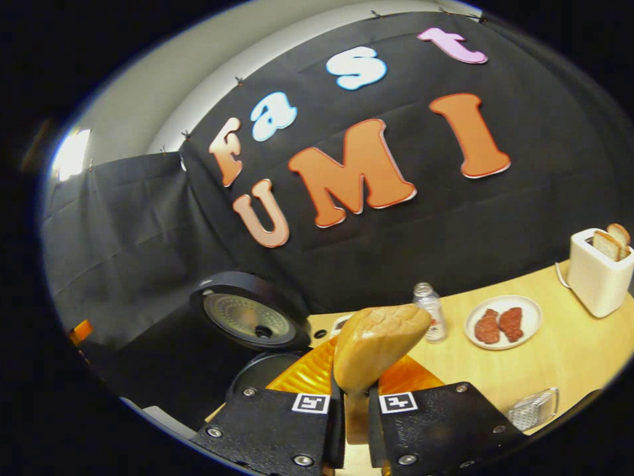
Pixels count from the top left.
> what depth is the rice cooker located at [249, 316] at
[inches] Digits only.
15.6
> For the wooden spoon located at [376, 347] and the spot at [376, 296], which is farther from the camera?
spot at [376, 296]
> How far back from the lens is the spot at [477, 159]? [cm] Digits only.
42.5
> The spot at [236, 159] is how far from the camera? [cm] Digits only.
84.3
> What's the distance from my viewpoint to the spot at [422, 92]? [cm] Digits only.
42.7
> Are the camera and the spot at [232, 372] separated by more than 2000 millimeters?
no
